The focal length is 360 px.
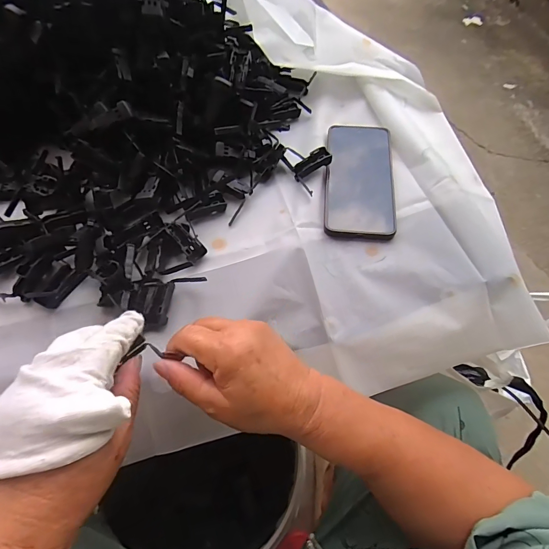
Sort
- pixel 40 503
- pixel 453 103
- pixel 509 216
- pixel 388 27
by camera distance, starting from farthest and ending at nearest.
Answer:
pixel 388 27 > pixel 453 103 > pixel 509 216 > pixel 40 503

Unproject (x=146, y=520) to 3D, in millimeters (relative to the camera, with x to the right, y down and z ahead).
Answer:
(-167, 321, 464)

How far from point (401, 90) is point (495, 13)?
1.713 metres

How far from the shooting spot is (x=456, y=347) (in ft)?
1.097

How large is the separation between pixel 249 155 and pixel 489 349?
1.064 ft

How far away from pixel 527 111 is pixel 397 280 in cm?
142.7

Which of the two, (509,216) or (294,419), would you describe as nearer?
(294,419)

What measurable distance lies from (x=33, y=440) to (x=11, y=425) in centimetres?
1.8

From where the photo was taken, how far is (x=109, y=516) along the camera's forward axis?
0.459 metres

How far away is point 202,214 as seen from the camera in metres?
0.407

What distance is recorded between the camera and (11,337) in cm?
34.1

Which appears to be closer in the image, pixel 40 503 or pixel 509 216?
pixel 40 503

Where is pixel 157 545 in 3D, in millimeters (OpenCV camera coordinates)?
(-150, 349, 457)

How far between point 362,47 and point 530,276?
86.7cm

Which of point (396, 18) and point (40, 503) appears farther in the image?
point (396, 18)

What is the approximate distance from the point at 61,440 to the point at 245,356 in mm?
115

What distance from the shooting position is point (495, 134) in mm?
1314

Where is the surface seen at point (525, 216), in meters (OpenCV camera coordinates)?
(0.777, -0.180, 1.100)

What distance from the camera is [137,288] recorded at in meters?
0.337

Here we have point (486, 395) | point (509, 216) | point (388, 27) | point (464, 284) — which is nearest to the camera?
point (464, 284)

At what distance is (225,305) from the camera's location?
13.67 inches

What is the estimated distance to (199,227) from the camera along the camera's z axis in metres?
0.399

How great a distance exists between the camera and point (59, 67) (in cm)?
39.5
